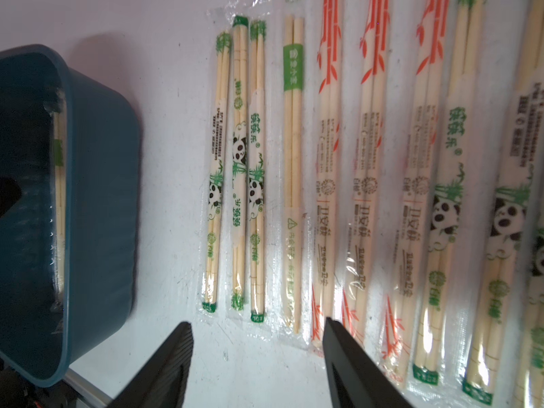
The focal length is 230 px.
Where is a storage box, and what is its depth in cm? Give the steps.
Position in the image: (101, 177)
Edge pixels: (48, 385), (56, 51)
Size in the image = √((56 − 48)² + (385 − 51)²) = 334 px
Actual size ≈ 22.8 cm
Distance = focal length × actual size / size in the image = 230 × 22.8 / 334 = 15.7 cm
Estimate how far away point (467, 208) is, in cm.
12.2
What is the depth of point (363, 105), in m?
0.136
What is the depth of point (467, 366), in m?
0.122
